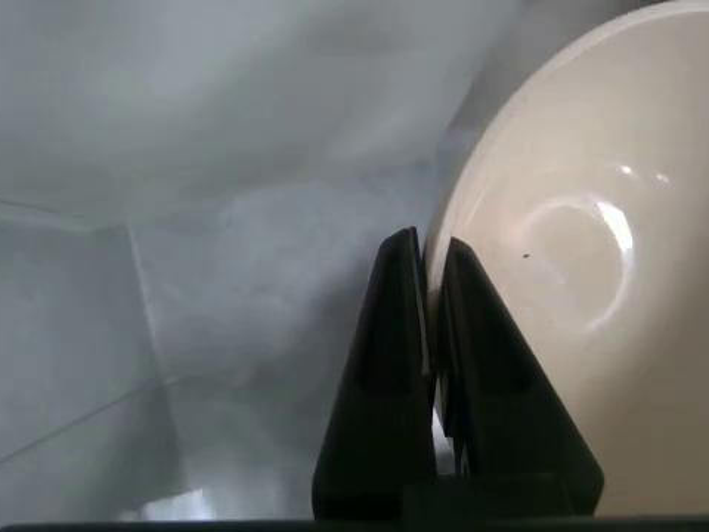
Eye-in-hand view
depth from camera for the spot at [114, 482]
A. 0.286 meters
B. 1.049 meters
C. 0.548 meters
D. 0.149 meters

C

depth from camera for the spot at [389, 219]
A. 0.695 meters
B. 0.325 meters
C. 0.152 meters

A

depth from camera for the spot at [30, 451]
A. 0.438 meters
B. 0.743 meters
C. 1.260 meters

A

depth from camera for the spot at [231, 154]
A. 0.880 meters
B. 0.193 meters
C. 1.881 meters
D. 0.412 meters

D

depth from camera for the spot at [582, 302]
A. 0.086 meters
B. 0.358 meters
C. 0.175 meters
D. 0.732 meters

C

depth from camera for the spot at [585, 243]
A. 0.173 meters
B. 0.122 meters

A

